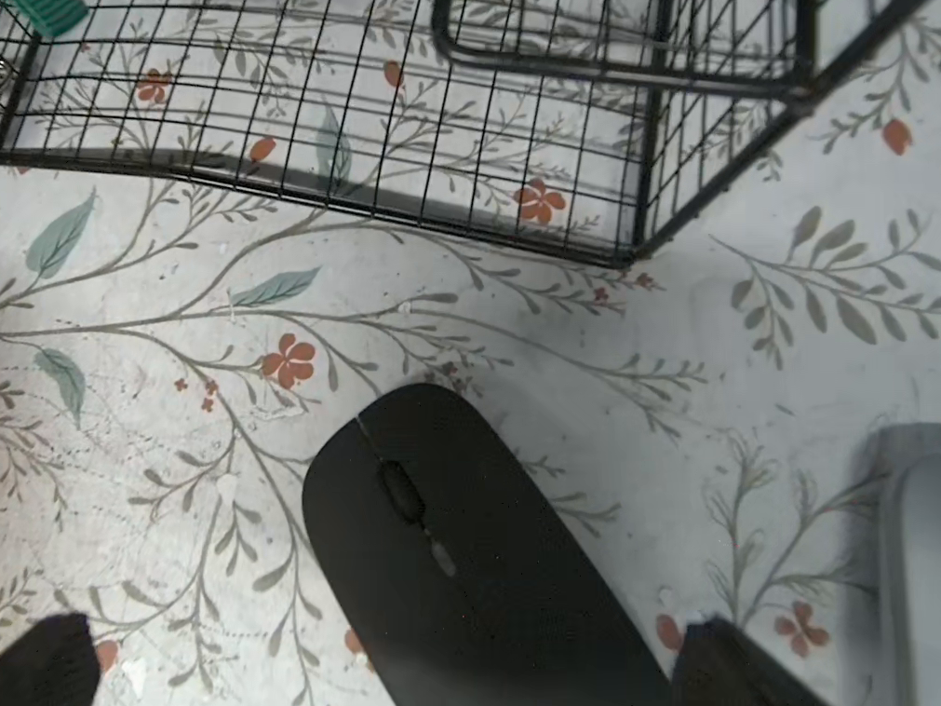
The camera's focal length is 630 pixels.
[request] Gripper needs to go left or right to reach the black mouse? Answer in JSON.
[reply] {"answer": "right"}
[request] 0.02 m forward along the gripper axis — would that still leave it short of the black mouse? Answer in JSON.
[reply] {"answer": true}
